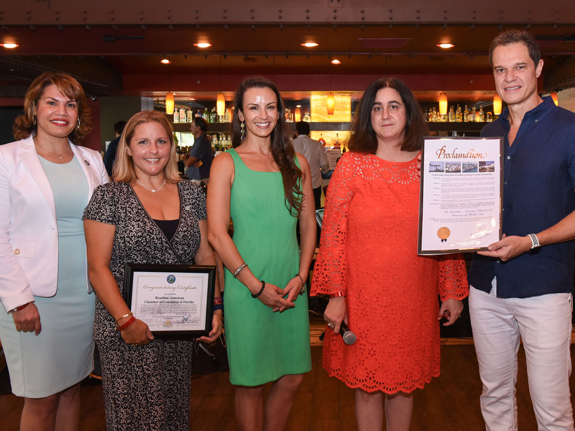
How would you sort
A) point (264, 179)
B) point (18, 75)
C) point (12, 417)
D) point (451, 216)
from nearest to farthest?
point (451, 216)
point (264, 179)
point (12, 417)
point (18, 75)

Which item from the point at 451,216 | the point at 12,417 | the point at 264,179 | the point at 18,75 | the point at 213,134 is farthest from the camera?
the point at 213,134

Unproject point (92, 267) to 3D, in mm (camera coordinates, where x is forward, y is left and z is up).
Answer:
(1955, 768, -204)

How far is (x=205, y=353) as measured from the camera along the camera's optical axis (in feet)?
12.3

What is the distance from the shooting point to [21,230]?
2064 mm

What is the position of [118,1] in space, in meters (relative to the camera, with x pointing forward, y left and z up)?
(5.04, 1.72, 2.18)

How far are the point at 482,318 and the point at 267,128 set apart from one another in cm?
126

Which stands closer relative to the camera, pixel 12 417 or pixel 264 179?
pixel 264 179

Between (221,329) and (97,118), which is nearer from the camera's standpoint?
(221,329)

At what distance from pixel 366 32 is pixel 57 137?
4110 mm

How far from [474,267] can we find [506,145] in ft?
1.77

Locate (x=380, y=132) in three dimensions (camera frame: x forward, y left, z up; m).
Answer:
(2.08, -0.39, 0.35)

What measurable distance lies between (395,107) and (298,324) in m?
1.06

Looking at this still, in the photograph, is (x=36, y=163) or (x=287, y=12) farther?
(x=287, y=12)

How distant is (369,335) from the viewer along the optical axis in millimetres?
2101

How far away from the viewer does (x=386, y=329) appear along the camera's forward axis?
2.09 m

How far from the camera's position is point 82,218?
206 cm

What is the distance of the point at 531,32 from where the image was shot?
17.2 ft

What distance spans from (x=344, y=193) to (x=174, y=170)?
76cm

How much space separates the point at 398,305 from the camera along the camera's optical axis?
208 centimetres

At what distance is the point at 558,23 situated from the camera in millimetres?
4975

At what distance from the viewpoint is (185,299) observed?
1.98 m

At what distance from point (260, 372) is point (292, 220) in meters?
0.69
